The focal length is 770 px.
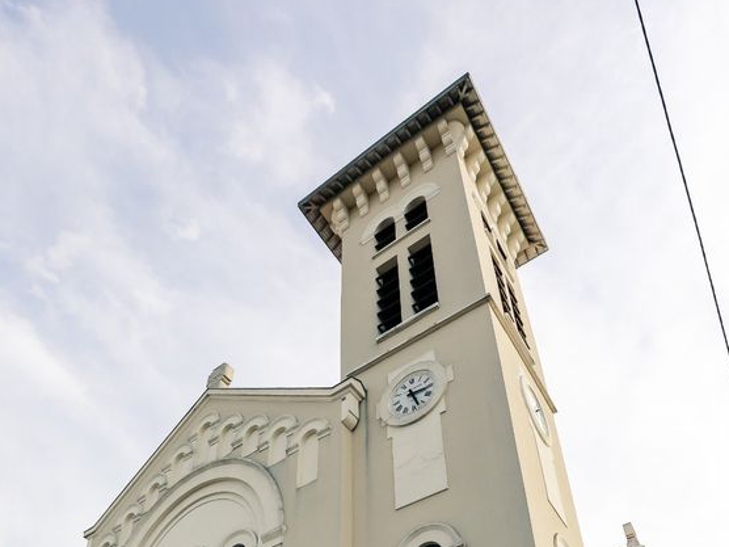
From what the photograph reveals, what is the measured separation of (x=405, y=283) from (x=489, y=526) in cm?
775

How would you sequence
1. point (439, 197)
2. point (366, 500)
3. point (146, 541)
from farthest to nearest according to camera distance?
point (439, 197)
point (146, 541)
point (366, 500)

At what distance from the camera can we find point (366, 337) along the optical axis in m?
18.3

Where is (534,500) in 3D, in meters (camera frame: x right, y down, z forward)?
(2.80, 3.74, 12.68)

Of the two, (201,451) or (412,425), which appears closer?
(412,425)

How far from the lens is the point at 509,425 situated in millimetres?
13493

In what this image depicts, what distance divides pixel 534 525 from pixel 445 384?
3723mm

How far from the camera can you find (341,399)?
1593 cm

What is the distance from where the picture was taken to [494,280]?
60.6 feet

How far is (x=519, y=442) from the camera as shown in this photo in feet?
43.9

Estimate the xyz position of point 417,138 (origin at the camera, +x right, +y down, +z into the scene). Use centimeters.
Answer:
(154, -393, 2237)

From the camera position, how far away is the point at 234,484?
16.4 metres

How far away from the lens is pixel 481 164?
23.0 m

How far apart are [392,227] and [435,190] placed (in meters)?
1.71

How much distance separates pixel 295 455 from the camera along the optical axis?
611 inches

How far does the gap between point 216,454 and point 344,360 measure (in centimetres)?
366

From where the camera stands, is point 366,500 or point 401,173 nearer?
point 366,500

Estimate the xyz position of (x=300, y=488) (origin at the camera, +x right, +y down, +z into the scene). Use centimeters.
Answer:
(-123, 417, 1480)

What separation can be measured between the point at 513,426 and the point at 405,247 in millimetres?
7604

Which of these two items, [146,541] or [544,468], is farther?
[146,541]

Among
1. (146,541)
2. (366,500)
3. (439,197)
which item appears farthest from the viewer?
(439,197)

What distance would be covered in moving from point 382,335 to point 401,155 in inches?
273

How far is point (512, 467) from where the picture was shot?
12838 mm
